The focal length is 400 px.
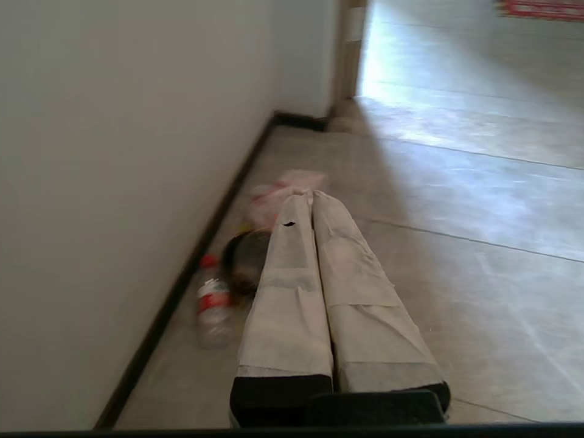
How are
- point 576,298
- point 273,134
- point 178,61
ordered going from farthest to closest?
point 273,134 → point 576,298 → point 178,61

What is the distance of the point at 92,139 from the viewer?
1.704 feet

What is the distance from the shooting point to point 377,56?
172.2 centimetres

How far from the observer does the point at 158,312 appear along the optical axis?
0.80 m

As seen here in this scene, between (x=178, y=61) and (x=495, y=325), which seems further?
(x=495, y=325)

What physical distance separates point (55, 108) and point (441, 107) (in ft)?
4.25

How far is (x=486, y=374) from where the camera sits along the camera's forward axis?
0.76 meters

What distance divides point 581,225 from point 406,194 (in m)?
0.43

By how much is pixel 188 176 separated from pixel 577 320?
862mm

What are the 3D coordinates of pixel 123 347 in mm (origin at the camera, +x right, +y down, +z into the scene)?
(-304, 230, 693)

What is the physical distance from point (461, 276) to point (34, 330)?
834 millimetres

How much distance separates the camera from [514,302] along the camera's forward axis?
2.858 ft

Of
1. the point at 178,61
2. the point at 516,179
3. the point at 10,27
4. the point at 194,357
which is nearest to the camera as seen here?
the point at 10,27

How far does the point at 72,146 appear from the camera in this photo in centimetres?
48.8

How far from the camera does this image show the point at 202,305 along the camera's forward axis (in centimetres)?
80.2

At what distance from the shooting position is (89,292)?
57.4 cm

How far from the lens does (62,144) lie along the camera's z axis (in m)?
0.47

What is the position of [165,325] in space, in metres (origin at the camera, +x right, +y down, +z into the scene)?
(-0.268, 0.226, 0.820)

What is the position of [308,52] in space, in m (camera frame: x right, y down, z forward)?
(0.045, -0.482, 1.160)

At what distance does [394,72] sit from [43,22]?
143.6cm

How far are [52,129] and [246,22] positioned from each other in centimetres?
63.4

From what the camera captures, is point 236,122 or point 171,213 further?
point 236,122

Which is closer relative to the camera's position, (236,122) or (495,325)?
(495,325)
